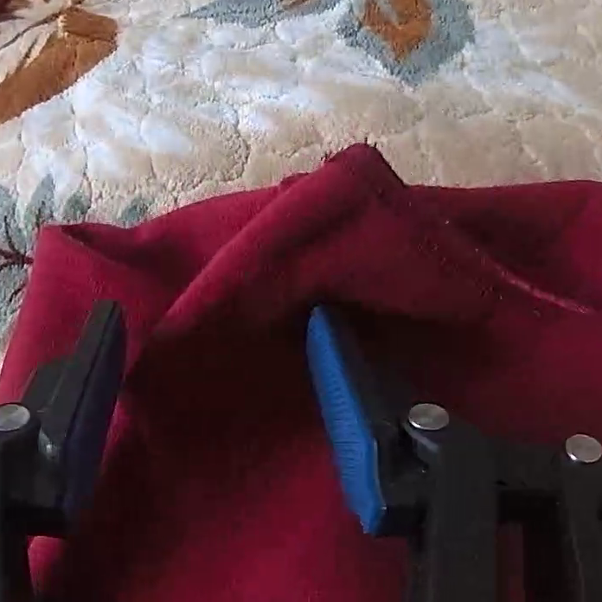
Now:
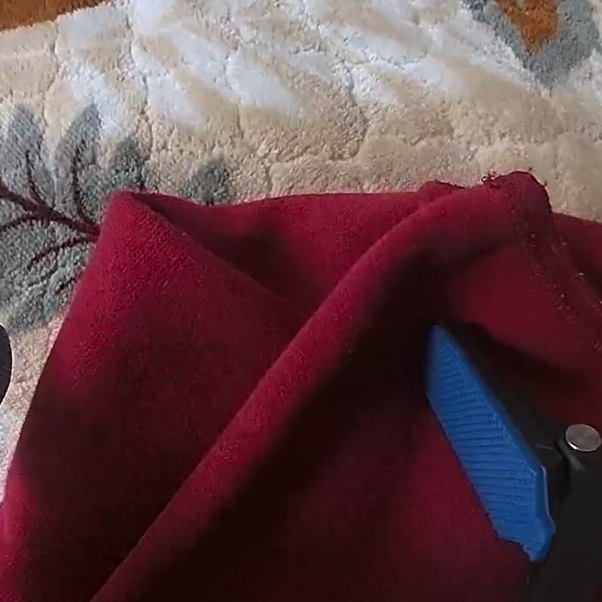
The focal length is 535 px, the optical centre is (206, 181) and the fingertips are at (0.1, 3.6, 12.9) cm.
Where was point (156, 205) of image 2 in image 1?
[76, 233]
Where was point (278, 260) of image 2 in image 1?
[168, 257]
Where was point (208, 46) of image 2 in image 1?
[126, 115]
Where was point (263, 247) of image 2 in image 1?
[161, 255]
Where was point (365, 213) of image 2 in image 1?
[237, 212]
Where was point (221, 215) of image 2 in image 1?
[129, 232]
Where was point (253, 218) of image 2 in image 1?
[153, 231]
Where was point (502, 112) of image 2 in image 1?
[363, 115]
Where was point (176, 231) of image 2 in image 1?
[89, 251]
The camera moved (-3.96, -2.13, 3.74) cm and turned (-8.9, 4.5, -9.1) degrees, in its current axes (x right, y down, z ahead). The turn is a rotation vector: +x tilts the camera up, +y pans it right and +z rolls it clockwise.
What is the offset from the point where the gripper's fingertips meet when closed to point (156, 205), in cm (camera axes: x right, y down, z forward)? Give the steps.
Match in image 1: (76, 233)
Lens distortion: small
With the camera's turn undone = (76, 233) rotated by (8.9, -4.5, 9.1) degrees = (31, 125)
Shift in x = 31 - 156 = -125 px
Pixels from centre = 31 - 206 = -175 px
Depth = (focal length * move right - pixels from centre * move ahead) / shift = (535 * (-3.96) - (-175) * 3.74) / (-125) = (-2118.6 - (-654.5)) / (-125) = -1464.1 / (-125) = 11.7 cm
Right of the camera = (x - centre x) * depth / focal length = (156 - 206) * 11.7 / 535 = -1.1 cm
Down from the camera = (y - centre y) * depth / focal length = (205 - 181) * 11.7 / 535 = 0.5 cm
From the fingertips = (right, down, depth) - fingertips = (-1.1, 0.5, 11.7) - (0.1, 3.6, 12.9) = (-1.2, -3.1, -1.2) cm
Between the fingers? no
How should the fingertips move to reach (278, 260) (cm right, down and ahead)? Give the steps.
Match in image 1: (168, 257)
Lens distortion: small
With the camera's turn undone = (168, 257) rotated by (8.9, -4.5, 9.1) degrees = (121, 164)
Shift in x = 121 - 278 = -157 px
Pixels from centre = 121 - 206 = -85 px
Depth = (focal length * move right - pixels from centre * move ahead) / shift = (535 * (-3.96) - (-85) * 3.74) / (-157) = (-2118.6 - (-317.9)) / (-157) = -1800.7 / (-157) = 11.5 cm
Right of the camera = (x - centre x) * depth / focal length = (278 - 206) * 11.5 / 535 = 1.5 cm
Down from the camera = (y - centre y) * depth / focal length = (260 - 181) * 11.5 / 535 = 1.7 cm
From the fingertips = (right, down, depth) - fingertips = (1.5, 1.7, 11.5) - (0.1, 3.6, 12.9) = (1.4, -1.9, -1.4) cm
Between the fingers? no
